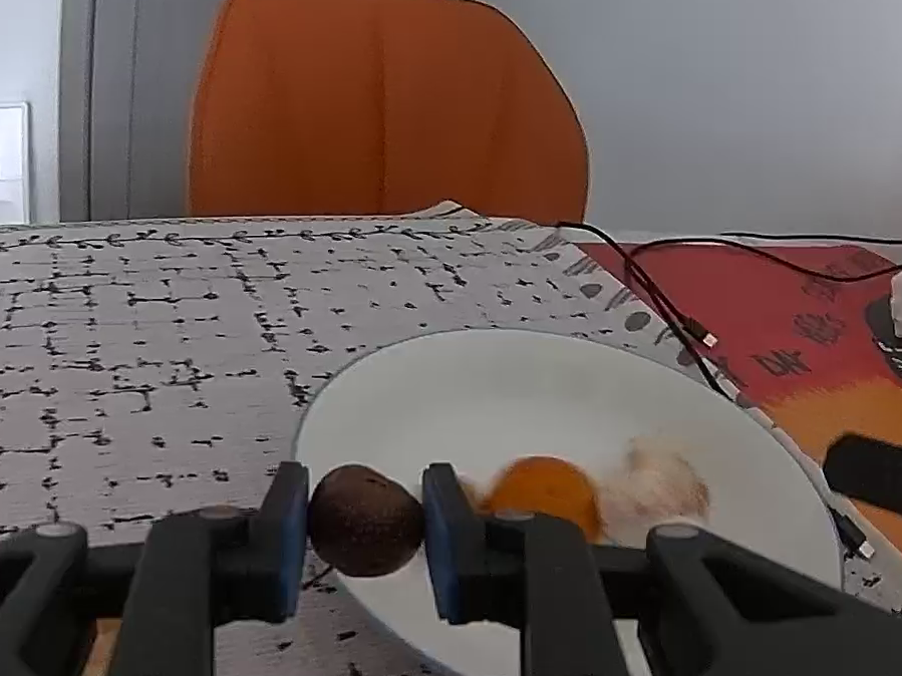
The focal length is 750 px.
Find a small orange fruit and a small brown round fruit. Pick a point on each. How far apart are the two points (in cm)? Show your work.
Small orange fruit: at (544, 489), depth ≈ 25.1 cm
Small brown round fruit: at (365, 520), depth ≈ 12.8 cm
Offset in the image plane ≈ 6.7 cm
Depth offset = 25.1 − 12.8 = 12.3 cm
Distance = √(offset in the image plane² + depth offset²) = √(6.7² + 12.3²) = 14.0 cm
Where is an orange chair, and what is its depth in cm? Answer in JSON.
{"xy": [388, 106], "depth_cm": 82.5}
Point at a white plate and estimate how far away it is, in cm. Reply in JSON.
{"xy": [539, 387], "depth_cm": 33.0}
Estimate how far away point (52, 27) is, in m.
1.460
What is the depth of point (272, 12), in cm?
72.3
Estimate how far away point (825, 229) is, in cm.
83.8
